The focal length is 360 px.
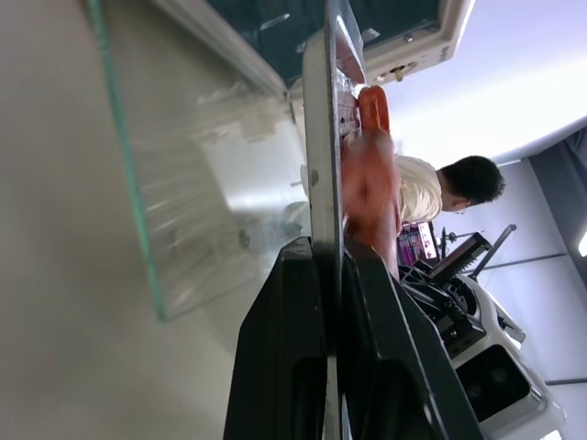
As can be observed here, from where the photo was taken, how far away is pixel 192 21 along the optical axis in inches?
8.07

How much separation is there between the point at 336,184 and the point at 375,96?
94 mm

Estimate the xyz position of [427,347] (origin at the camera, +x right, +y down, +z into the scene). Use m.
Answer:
(0.023, 0.022, 0.061)

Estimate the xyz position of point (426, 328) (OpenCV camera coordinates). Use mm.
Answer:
(24, 19, 64)

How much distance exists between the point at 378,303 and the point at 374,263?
11mm

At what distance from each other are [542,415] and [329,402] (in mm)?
154

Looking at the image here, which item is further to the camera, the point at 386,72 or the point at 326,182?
the point at 386,72

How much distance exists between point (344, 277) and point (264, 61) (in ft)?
0.906

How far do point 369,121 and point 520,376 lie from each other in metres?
0.145

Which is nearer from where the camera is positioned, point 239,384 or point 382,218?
point 239,384

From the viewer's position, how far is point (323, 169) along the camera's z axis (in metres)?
0.074

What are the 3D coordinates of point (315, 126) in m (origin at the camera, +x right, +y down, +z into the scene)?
(0.004, -0.020, 0.074)

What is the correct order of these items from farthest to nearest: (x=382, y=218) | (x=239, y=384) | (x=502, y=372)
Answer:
1. (x=502, y=372)
2. (x=382, y=218)
3. (x=239, y=384)

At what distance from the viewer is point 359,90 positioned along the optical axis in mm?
157

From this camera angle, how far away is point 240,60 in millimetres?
261

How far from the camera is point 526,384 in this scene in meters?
0.172

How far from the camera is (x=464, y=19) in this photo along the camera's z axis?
30.7 centimetres

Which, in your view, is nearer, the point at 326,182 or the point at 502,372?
the point at 326,182

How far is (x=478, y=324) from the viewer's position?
19.0 cm

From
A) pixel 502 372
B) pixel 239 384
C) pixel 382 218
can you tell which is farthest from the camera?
pixel 502 372

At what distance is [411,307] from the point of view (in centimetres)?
6.7

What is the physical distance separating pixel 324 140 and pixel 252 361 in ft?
0.145

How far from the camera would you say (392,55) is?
33.3 cm
